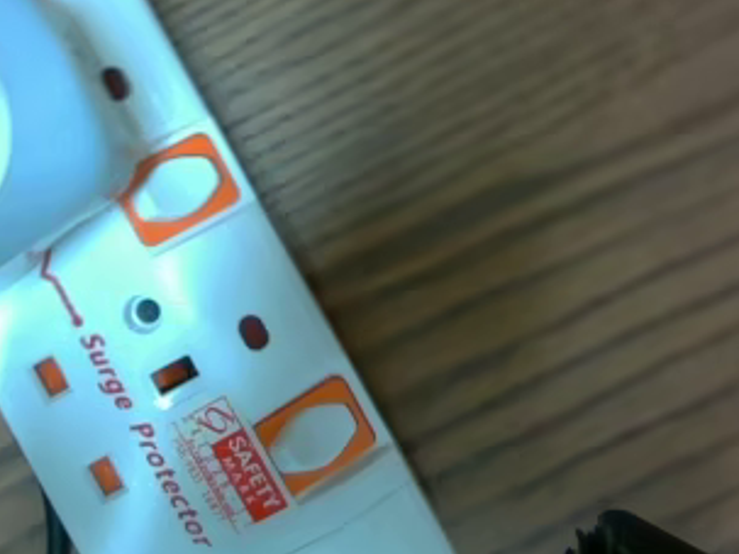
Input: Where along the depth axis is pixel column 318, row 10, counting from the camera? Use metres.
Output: The depth is 0.171 metres.
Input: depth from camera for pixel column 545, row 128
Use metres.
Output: Close to 0.177 metres.
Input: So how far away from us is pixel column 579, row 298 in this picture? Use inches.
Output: The depth is 7.1 inches.
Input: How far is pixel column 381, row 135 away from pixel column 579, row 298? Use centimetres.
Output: My estimate is 5.4 centimetres.
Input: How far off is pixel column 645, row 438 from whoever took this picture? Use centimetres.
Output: Depth: 18.3 centimetres.
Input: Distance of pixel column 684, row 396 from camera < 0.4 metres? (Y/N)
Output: Y
